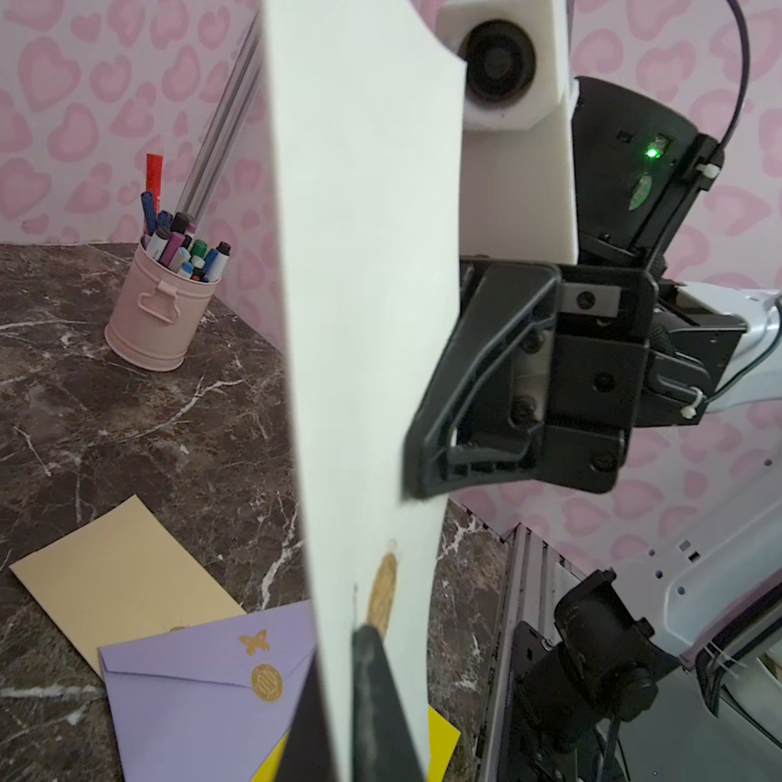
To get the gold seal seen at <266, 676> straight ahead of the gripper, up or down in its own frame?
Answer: down
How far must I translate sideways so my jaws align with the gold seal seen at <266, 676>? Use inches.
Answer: left 2.4 inches
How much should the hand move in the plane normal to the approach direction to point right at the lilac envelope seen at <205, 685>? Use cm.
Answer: left 9.7 centimeters, down 24.9 centimeters
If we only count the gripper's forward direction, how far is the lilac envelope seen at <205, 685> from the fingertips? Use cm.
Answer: 15.5 centimeters
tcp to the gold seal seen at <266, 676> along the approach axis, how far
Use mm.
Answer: 176 millimeters
